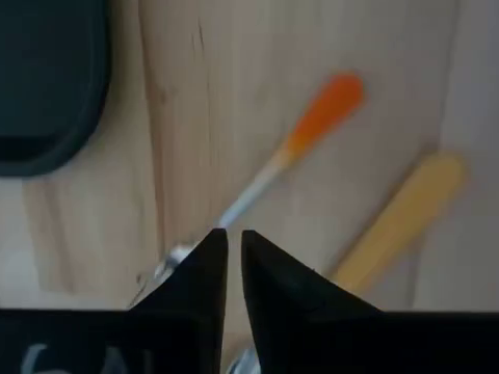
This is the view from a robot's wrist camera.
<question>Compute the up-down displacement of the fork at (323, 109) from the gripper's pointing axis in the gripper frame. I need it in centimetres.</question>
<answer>up 3.7</answer>
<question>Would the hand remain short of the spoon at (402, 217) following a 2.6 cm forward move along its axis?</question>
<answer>yes</answer>
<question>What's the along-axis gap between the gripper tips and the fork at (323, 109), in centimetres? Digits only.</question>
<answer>6.3</answer>
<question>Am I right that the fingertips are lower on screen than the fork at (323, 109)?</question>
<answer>yes</answer>
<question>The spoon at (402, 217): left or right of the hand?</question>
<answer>right</answer>
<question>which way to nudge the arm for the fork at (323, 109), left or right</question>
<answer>right</answer>
